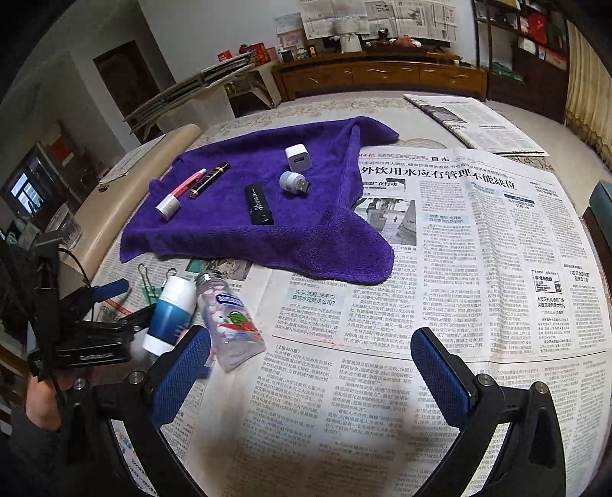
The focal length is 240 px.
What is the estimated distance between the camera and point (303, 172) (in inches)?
11.08

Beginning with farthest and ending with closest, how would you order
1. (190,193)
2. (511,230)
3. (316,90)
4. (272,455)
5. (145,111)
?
(316,90), (145,111), (190,193), (511,230), (272,455)

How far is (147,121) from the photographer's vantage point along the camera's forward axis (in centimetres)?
114.4

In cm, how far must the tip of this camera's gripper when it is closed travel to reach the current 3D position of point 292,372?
5.4

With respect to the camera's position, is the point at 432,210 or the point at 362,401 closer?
the point at 362,401

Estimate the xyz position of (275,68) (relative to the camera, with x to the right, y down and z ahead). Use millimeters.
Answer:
(-309, -1677, 1532)

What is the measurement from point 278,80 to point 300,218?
2.101m

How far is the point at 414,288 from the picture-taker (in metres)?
0.171

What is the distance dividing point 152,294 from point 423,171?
1.115 ft

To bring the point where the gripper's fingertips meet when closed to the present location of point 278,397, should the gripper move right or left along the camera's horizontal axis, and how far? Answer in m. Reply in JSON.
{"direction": "left", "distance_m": 0.024}

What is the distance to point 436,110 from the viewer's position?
325mm

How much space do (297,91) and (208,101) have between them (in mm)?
889

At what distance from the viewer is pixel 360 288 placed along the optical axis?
18.3 cm

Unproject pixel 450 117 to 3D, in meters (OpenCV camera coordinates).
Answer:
(0.249, -0.255, 0.306)

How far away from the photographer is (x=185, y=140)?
506mm

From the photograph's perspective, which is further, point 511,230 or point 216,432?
point 511,230

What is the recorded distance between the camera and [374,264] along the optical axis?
0.184 meters

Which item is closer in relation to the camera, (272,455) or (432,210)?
(272,455)

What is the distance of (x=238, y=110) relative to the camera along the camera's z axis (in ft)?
6.291

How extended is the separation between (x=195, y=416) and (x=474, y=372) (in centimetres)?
21.7

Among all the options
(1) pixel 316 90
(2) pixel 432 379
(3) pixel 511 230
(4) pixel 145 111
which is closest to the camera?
(2) pixel 432 379

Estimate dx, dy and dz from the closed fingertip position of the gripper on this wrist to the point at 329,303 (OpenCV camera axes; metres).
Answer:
(0.014, -0.003, 0.053)

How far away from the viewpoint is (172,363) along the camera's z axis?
2.86 inches

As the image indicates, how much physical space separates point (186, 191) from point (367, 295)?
33.3 centimetres

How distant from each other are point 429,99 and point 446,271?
0.430 m

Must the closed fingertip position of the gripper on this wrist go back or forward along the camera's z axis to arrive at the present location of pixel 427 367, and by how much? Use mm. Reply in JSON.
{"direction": "back", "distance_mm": 42}

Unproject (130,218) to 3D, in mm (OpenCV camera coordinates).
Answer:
(-380, -90, 385)
